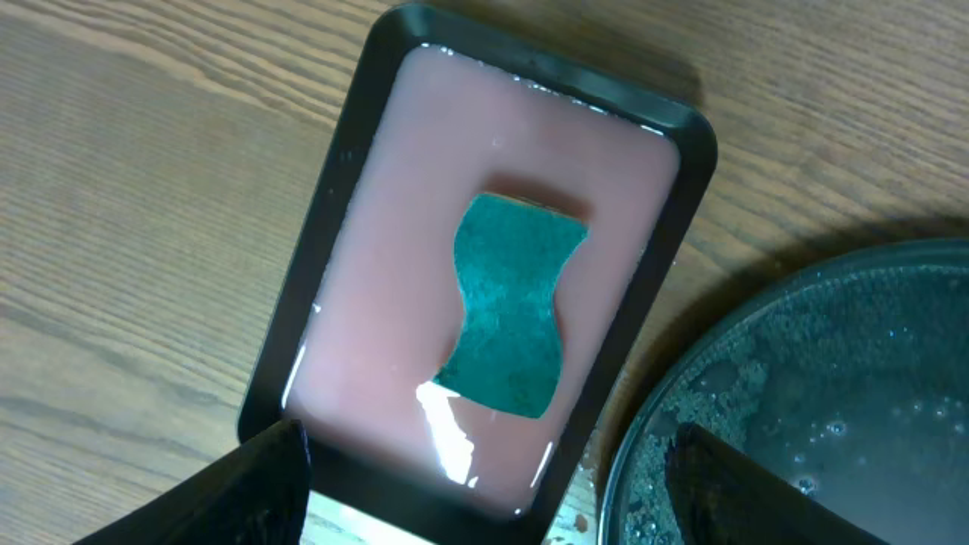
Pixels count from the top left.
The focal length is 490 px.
The sideways correction needed to align the end effector with the black tray at <361, 485> is 7.7 cm left.
In the eye-in-hand camera, the up/down gap between the gripper's aim and the black tray at <361, 485> is 17.5 cm down.
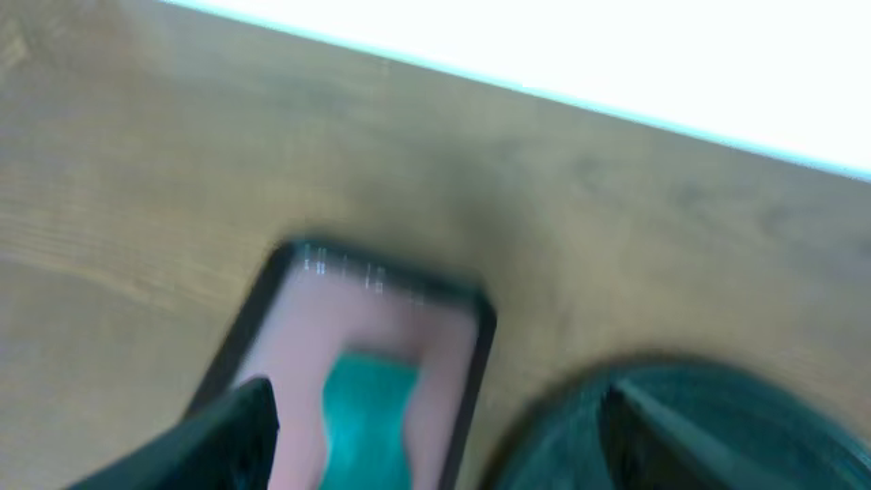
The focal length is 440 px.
The sideways correction needed to align the end effector with the green sponge at <370, 381> is 4.9 cm left.
